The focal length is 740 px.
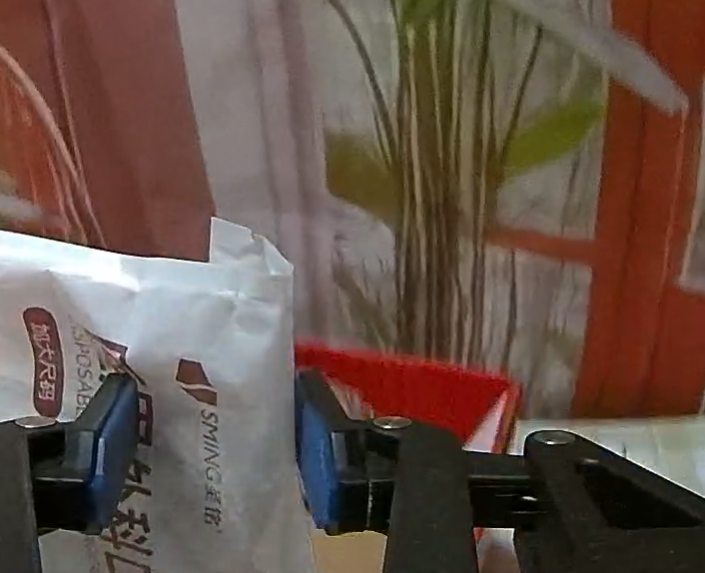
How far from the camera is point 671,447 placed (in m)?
0.473

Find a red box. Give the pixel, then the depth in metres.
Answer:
[409, 385], 0.370 metres

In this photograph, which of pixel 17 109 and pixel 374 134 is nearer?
pixel 374 134

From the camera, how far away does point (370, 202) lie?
1.687 feet

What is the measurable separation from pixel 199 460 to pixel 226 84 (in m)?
0.398

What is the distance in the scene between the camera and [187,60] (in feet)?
1.598

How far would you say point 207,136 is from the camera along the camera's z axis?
0.519 meters

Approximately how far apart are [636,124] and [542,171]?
0.069m

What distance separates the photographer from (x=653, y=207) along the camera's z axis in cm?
45.9

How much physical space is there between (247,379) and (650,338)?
0.442 meters

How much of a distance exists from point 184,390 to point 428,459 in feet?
0.199

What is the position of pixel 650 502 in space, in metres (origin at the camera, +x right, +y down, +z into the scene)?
(0.036, 0.026, 0.081)

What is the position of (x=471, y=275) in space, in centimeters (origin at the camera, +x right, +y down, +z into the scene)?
(8.4, -0.7, 52.2)

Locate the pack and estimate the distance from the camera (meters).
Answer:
[10, 315], 0.144 meters

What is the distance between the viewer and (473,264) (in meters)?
0.516

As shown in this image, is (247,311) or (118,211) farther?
(118,211)

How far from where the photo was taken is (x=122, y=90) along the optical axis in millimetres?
513

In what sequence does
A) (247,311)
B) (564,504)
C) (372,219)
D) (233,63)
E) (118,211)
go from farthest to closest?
(118,211) > (372,219) > (233,63) > (247,311) > (564,504)

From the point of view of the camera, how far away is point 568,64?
42.4 centimetres
